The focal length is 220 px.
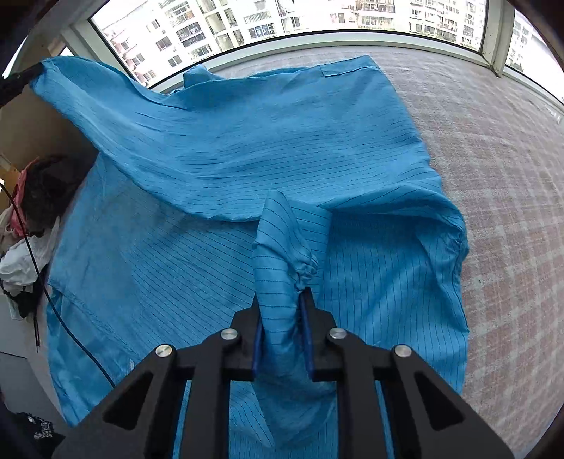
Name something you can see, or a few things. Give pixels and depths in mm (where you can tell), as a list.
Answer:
- blue striped garment (246,151): 210 mm
- pink checked cloth (493,176)

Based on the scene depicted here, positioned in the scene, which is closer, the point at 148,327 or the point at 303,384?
the point at 303,384

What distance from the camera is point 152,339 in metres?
0.161

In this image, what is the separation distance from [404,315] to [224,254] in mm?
143

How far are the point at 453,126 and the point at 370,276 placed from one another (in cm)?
23.4

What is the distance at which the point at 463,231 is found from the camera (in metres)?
0.114

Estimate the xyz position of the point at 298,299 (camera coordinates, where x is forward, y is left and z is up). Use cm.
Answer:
(10.5, -0.8, -3.2)

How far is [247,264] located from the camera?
16.3 cm

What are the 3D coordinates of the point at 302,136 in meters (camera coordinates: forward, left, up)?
(0.202, -0.019, 0.099)

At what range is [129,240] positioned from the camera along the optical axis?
8.11 inches

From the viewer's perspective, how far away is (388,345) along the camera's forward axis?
0.387 ft

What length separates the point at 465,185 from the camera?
15.9cm

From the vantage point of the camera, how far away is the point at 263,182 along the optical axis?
18.9cm

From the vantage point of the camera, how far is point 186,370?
2.42 inches

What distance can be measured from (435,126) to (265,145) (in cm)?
20.8

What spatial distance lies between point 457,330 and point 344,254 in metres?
0.105

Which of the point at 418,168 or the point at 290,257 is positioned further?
the point at 418,168

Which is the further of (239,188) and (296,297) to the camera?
(239,188)
